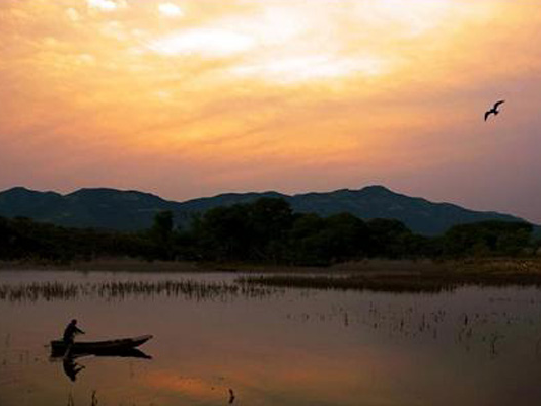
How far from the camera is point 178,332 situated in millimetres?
28989

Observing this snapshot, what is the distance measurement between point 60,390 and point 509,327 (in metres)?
20.5

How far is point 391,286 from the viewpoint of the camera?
52.8m

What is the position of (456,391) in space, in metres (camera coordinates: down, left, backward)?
(5.29, -5.22, -18.42)

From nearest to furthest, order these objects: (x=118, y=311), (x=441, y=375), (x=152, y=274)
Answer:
(x=441, y=375)
(x=118, y=311)
(x=152, y=274)

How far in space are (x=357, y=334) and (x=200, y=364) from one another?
8817mm

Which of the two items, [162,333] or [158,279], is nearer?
[162,333]

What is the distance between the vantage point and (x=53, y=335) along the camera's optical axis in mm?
27428

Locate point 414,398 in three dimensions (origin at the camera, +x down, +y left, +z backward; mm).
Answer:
(5280, -3894, -17740)

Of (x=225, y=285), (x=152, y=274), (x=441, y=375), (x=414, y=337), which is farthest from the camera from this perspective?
(x=152, y=274)

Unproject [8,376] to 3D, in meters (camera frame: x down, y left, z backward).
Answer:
(5.10, 7.72, -19.59)

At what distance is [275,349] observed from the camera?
2495cm

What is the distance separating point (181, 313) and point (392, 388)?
61.5 feet

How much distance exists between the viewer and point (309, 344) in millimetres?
25913

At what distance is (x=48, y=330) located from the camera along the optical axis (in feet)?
94.2

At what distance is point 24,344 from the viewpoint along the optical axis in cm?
2503

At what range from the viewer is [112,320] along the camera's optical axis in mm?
32750

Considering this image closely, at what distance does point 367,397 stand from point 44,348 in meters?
12.5

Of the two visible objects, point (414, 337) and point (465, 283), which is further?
point (465, 283)

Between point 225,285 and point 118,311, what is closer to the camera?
point 118,311

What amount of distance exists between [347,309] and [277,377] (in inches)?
699

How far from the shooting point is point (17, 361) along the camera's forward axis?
21788 mm

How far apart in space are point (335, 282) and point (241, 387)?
39636 millimetres
